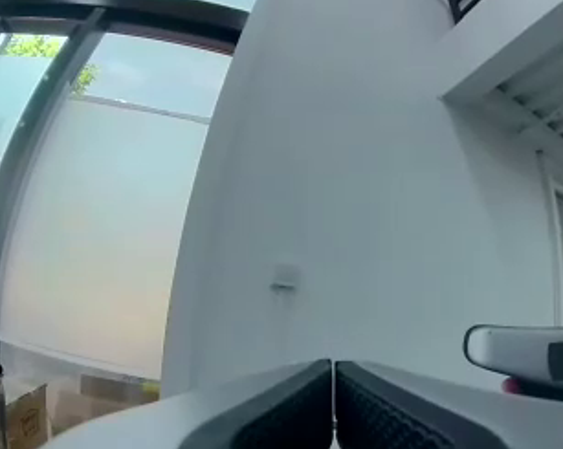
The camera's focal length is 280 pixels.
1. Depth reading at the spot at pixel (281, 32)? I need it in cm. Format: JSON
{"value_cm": 124.0}
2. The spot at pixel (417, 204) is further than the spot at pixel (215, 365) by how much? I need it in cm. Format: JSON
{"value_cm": 32.0}
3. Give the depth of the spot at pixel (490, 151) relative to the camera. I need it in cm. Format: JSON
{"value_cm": 144.3}
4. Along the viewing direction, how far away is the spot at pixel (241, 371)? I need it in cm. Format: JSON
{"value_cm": 85.7}
